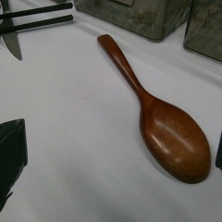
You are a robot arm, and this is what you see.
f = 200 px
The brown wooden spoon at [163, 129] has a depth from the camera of 14.2 cm.
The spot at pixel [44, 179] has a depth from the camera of 13.9 cm.
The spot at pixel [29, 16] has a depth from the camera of 29.2 cm.
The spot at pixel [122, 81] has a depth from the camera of 19.2 cm.
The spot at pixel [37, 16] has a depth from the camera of 28.9 cm.
